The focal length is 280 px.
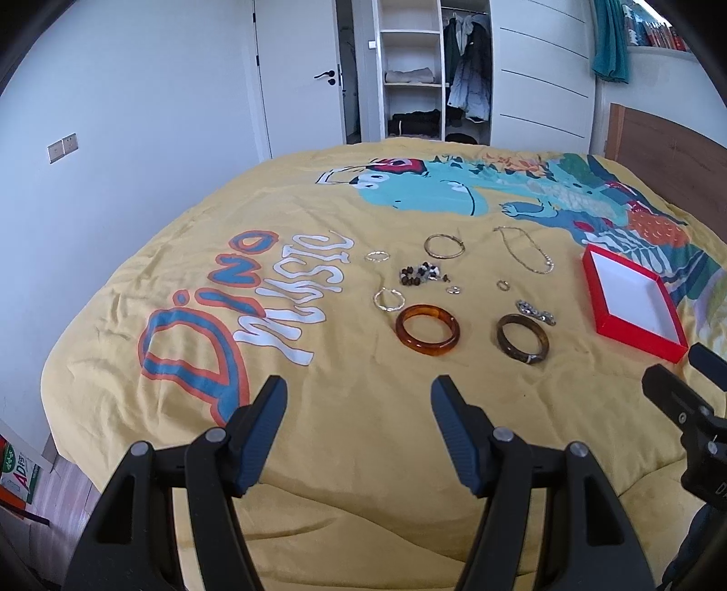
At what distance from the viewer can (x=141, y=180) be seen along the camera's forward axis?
1049 mm

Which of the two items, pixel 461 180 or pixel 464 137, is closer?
pixel 461 180

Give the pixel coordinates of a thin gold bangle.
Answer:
(444, 247)

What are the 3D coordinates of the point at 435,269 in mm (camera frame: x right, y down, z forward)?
(113, -56, 408)

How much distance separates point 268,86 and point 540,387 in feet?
8.255

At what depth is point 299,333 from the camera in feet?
1.031

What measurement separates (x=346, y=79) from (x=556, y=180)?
5.093 feet

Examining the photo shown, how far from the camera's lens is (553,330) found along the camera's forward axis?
299 mm

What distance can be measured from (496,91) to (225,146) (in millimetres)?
1882

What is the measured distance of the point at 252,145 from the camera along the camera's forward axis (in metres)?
1.997

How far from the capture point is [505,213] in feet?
1.775

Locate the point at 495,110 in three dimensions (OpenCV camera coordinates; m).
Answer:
(0.779, -1.131, 1.172)

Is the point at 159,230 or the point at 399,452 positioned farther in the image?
the point at 159,230

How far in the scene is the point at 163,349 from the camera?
0.300m

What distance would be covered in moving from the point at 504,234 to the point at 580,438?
39.8 centimetres

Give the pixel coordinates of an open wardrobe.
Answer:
(435, 67)

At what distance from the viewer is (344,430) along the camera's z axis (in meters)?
0.229

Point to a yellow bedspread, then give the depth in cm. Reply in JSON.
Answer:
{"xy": [363, 432], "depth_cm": 22.7}

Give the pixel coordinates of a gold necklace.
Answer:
(526, 250)

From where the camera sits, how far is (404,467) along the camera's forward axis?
202mm

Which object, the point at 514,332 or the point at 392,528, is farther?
the point at 514,332

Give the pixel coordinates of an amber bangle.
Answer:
[427,329]

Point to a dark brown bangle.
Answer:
(523, 339)
